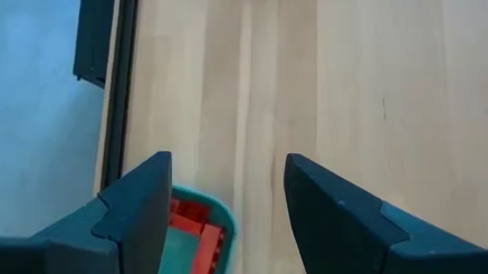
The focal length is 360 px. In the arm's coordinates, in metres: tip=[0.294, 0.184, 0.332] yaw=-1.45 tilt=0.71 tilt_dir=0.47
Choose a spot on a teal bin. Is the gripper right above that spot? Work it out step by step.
Teal bin: pixel (182, 243)
Going straight down, the gripper lands at: (287, 207)
Error right in the image ~ -0.124 m
Error up in the image ~ -0.039 m
Image right, in the arm's axes = (cos(yaw), sin(yaw)) = (cos(-1.45), sin(-1.45)) = (0.121, -0.993)
Image up, in the arm's axes = (-sin(yaw), cos(yaw)) = (0.993, 0.121)
Move = error right * image right + error up * image up = -0.124 * (0.121, -0.993) + (-0.039) * (0.993, 0.121) = (-0.054, 0.118) m
Target = tip + move = (0.294, 0.184) + (-0.054, 0.118) = (0.240, 0.302) m
Distance to move = sqrt((-0.054)**2 + 0.118**2) = 0.130 m
Lined up (within 0.02 m)? 0.130 >= 0.02, so no
